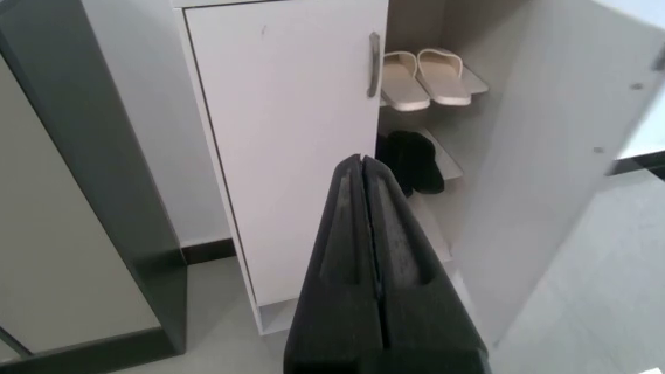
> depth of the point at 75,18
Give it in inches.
25.4 inches, roughly.
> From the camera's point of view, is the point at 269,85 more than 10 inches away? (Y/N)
Y
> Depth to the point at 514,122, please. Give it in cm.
I'd estimate 73.6 centimeters.
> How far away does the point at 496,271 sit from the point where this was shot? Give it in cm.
88.4 centimeters from the camera.
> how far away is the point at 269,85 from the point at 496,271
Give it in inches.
Roughly 26.4 inches in a straight line.
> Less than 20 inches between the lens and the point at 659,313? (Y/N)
N
